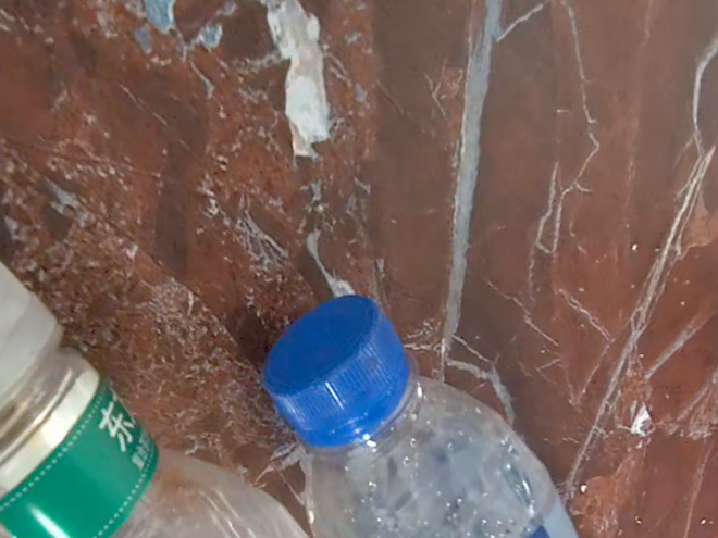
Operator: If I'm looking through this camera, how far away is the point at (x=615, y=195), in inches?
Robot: 9.8 in from the camera.
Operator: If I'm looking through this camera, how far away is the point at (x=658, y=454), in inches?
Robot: 11.5 in from the camera.
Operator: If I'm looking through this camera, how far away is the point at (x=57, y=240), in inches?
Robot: 6.1 in from the camera.
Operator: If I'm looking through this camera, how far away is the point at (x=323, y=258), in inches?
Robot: 7.6 in from the camera.
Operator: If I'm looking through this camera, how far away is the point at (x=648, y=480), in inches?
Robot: 11.6 in from the camera.
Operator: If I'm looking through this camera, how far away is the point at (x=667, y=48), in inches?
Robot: 9.8 in from the camera.
